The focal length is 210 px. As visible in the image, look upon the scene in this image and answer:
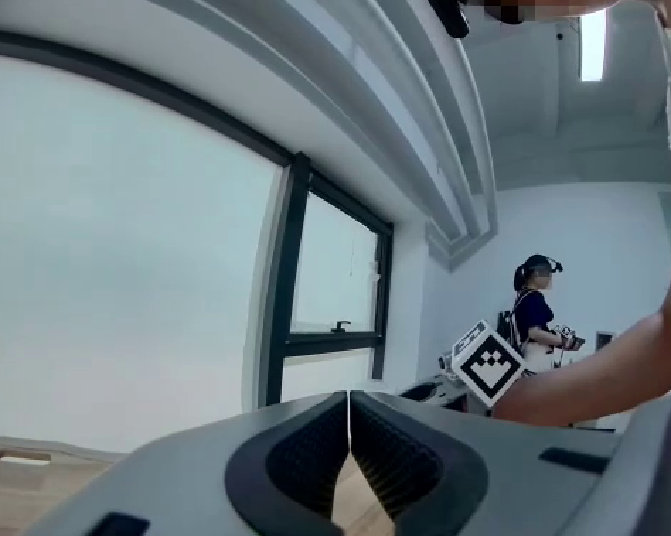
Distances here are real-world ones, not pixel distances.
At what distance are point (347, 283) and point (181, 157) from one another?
3.434ft

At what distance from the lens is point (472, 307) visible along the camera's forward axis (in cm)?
191.5

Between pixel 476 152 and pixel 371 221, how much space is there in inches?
30.57

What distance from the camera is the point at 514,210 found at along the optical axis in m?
1.837

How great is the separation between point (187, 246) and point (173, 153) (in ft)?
1.170

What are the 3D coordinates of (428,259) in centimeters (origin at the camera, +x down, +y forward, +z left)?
(-6.9, 148.9, -67.5)

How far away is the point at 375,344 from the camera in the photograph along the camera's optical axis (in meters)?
1.456

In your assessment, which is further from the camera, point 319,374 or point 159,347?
point 319,374

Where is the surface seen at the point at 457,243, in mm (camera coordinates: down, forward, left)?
(-285, 2176, -1349)

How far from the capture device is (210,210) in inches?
29.79

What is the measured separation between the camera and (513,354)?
0.582ft

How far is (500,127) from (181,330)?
3.393 metres

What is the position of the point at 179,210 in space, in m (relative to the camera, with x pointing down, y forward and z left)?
(-0.215, 0.668, 0.555)

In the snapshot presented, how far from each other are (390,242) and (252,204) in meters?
1.071

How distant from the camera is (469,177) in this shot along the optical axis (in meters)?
2.260

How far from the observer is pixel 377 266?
1.576m

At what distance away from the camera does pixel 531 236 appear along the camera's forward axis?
167.3cm

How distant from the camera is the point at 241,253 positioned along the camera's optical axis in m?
0.848

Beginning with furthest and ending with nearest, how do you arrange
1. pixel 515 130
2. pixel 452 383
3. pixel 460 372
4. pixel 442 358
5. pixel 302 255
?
pixel 515 130, pixel 302 255, pixel 442 358, pixel 452 383, pixel 460 372

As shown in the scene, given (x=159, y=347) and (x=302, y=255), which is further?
(x=302, y=255)

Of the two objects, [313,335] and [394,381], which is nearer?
[313,335]

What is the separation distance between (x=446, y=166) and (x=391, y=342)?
1.236m

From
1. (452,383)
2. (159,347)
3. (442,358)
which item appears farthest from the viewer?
(159,347)
